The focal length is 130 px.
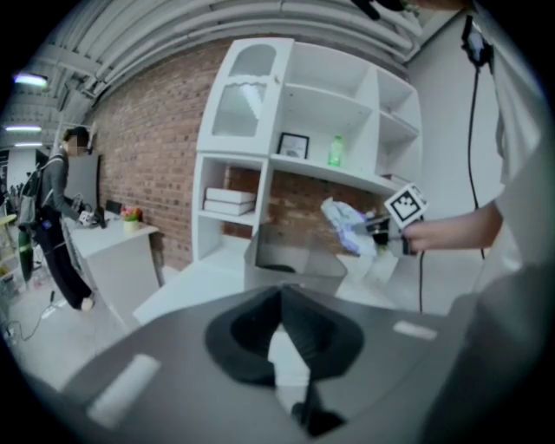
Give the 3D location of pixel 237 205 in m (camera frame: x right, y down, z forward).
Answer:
(-0.173, -0.069, 0.526)

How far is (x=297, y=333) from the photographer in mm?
81

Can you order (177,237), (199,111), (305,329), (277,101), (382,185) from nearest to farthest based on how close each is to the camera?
(305,329) → (277,101) → (382,185) → (199,111) → (177,237)

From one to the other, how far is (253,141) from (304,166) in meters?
0.211

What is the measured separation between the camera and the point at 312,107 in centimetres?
48.9

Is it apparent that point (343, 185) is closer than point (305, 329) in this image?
No

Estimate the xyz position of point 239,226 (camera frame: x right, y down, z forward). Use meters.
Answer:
(-0.252, 0.027, 0.824)

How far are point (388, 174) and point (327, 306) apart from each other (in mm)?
643

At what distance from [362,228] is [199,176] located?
605 millimetres

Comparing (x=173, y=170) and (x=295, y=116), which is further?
(x=173, y=170)

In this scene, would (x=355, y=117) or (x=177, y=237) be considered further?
(x=177, y=237)

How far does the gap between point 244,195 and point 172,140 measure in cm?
83.9

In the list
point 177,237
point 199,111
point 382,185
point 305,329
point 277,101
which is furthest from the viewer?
point 177,237

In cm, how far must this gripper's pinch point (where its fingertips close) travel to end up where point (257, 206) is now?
40.1

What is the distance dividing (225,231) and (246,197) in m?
0.362

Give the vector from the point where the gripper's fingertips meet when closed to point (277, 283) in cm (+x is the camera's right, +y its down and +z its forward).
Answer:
(-1.0, 7.0, 14.2)

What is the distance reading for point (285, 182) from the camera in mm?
753

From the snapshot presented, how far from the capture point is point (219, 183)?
63.9 centimetres

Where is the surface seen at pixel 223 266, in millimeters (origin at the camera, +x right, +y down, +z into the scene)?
(-261, 208, 572)

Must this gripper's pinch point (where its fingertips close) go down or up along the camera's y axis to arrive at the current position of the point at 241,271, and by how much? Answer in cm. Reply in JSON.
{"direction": "down", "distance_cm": 17.4}

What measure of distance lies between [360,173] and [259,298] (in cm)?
54.3

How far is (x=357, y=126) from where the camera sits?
514mm

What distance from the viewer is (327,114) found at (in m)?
0.514

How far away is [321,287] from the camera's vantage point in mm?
262

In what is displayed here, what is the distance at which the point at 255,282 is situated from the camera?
25.7 centimetres

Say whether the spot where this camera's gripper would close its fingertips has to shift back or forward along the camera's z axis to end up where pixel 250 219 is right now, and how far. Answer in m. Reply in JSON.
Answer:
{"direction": "forward", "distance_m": 0.419}

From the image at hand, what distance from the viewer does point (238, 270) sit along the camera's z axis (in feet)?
1.884
